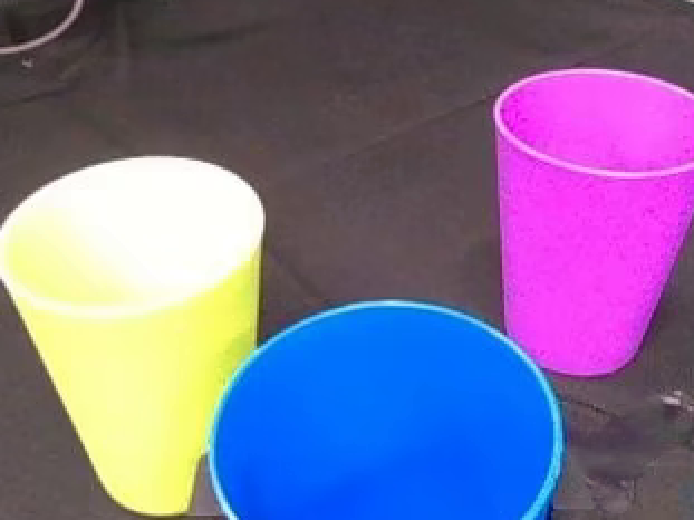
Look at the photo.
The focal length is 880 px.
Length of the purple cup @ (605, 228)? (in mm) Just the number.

96

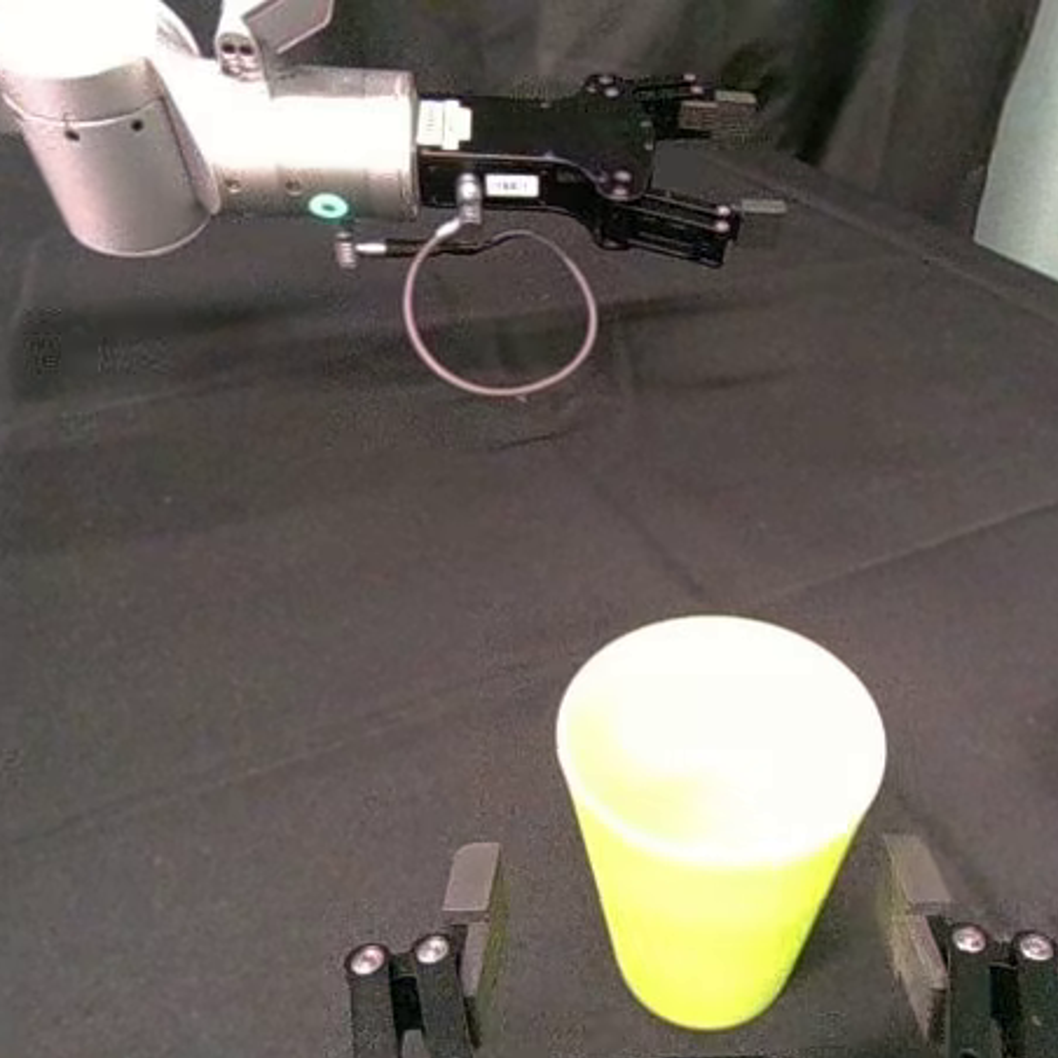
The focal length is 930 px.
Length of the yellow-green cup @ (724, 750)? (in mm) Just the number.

85

